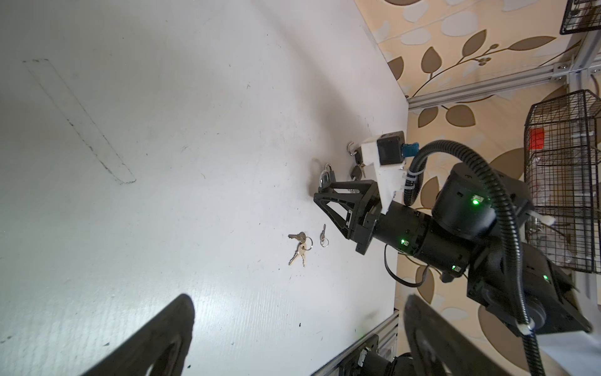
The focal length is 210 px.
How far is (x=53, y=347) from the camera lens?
145mm

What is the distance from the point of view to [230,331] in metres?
0.25

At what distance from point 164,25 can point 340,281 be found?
0.45 m

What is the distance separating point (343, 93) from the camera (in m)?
0.43

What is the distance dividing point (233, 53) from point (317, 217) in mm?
258

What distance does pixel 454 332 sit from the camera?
0.227 ft

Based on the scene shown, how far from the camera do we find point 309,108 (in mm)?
350

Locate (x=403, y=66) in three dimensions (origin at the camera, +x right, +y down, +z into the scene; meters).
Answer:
(0.332, -0.361, 0.667)

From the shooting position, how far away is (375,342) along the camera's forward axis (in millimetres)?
555

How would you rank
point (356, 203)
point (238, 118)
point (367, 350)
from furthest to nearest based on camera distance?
1. point (367, 350)
2. point (356, 203)
3. point (238, 118)

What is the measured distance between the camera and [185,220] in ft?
0.68

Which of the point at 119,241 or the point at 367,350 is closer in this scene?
the point at 119,241

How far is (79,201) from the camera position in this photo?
0.15m

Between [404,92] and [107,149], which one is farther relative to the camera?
[404,92]

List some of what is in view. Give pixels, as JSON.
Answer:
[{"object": "ring", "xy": [324, 242]}]

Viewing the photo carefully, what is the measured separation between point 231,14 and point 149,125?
15.7 centimetres

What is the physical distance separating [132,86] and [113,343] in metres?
0.20

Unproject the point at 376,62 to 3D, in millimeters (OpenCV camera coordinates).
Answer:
(204, -311, 558)
